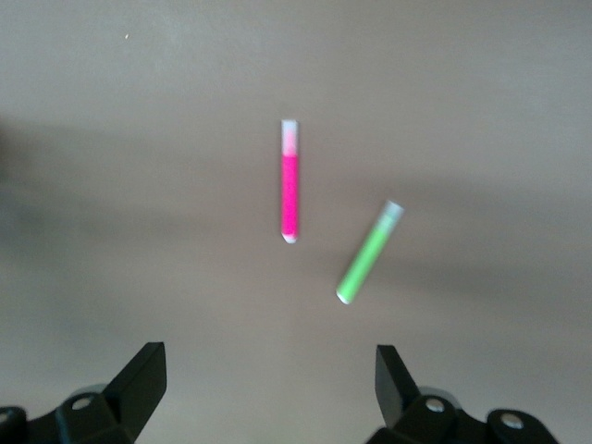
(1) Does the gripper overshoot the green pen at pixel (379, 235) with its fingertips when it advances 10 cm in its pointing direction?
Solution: no
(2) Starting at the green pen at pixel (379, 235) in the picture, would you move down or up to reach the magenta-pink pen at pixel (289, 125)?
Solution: up
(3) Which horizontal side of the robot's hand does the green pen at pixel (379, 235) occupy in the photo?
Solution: right
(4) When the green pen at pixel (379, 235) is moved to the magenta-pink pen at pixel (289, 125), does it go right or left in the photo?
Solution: left
